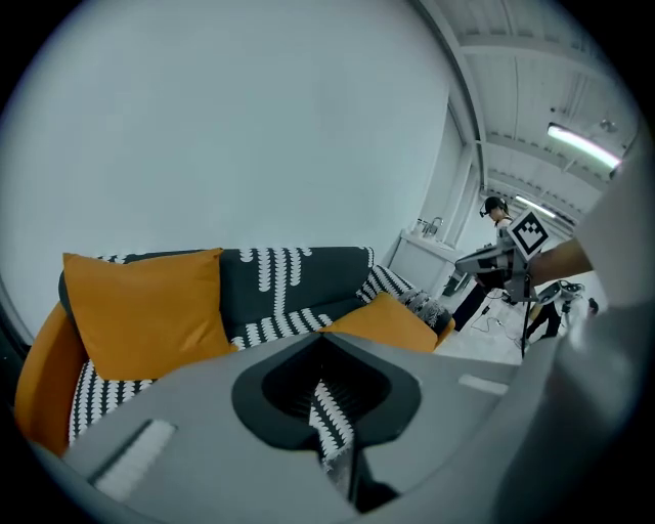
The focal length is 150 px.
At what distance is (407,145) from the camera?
783 millimetres

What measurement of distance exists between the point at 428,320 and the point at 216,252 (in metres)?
0.933

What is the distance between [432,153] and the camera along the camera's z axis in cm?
97.3

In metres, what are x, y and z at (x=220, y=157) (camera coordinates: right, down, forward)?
(-0.331, -0.324, 0.367)

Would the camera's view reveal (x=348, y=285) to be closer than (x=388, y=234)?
Yes

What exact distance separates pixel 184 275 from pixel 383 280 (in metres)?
0.919

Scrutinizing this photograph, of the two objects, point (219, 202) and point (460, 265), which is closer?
point (460, 265)

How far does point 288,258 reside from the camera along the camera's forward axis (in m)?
0.616

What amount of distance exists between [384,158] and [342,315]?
880 mm

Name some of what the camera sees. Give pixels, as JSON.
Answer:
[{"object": "slit", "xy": [331, 415]}]

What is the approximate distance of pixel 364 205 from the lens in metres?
0.811

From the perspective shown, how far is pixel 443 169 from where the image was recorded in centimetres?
151.6

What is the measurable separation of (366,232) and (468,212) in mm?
3460

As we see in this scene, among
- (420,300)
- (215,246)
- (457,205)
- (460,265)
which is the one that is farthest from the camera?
(457,205)

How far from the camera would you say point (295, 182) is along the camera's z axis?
547 mm

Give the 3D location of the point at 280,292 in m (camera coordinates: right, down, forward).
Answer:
(-0.193, 0.128, 0.620)

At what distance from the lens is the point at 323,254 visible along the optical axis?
72.9 centimetres

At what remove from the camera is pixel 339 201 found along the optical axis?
701 millimetres
